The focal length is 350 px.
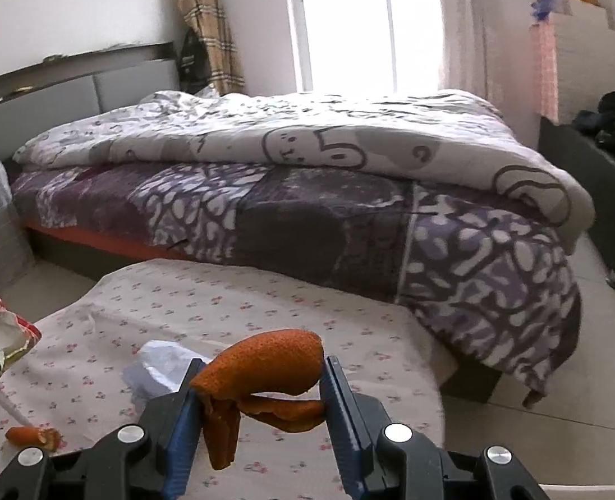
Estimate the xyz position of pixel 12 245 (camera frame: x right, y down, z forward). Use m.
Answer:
(-1.161, -0.053, 1.006)

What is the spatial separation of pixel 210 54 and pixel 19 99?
1392mm

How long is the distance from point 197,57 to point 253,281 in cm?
225.5

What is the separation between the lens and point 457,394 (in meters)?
0.575

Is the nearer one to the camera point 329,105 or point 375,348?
point 375,348

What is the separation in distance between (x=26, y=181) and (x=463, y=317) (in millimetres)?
1518

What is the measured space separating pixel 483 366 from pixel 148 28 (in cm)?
259.8

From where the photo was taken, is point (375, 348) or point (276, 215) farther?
point (276, 215)

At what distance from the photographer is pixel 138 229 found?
2.186 feet

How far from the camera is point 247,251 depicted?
1.816ft

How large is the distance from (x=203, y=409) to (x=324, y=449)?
0.713ft

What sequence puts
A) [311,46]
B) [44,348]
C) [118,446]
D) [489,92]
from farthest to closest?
[311,46] > [489,92] > [44,348] > [118,446]

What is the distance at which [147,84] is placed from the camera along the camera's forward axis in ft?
6.176

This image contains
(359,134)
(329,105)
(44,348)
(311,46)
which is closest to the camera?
(44,348)

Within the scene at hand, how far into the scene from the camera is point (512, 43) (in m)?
1.635

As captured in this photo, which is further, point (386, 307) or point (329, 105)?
point (329, 105)

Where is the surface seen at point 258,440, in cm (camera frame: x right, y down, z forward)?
(-4.1, 17.0, 27.5)

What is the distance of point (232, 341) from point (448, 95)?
58.62 inches

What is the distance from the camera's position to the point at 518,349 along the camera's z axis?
38.8cm

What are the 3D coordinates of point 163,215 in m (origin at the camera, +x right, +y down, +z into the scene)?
(-0.273, -0.071, 0.621)

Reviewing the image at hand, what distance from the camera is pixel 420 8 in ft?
6.061

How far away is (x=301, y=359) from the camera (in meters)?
0.105

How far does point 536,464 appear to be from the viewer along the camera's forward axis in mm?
427
